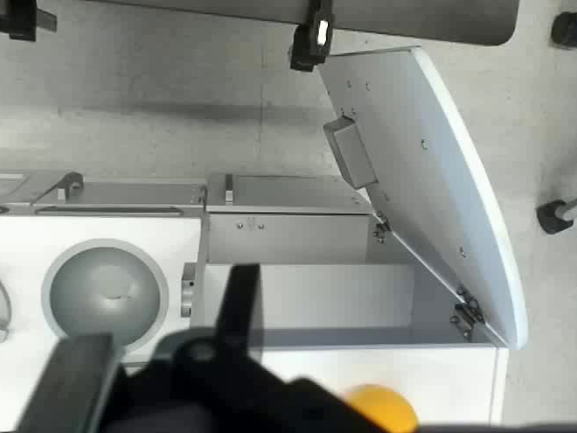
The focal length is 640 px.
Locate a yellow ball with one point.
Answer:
(382, 408)

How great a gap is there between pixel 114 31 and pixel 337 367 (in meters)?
0.902

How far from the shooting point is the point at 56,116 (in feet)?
4.073

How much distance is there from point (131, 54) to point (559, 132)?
35.26 inches

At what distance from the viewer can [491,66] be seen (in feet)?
4.296

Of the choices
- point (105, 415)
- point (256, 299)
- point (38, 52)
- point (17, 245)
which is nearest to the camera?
point (105, 415)

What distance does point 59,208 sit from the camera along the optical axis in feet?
2.980

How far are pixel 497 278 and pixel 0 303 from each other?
2.115 ft

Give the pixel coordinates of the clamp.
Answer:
(323, 8)

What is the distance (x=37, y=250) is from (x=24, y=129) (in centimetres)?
47.1

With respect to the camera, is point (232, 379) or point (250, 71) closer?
point (232, 379)

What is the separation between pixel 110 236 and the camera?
2.814ft

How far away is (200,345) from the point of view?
116 millimetres

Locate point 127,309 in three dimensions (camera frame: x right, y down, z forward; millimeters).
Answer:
(-224, 129, 909)

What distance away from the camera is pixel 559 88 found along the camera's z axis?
4.355 ft

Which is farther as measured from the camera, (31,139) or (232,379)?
(31,139)

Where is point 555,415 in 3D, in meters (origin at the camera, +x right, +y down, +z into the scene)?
(0.643, 0.478, 1.508)

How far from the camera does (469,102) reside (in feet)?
4.347

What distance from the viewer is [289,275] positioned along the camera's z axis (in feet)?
2.577
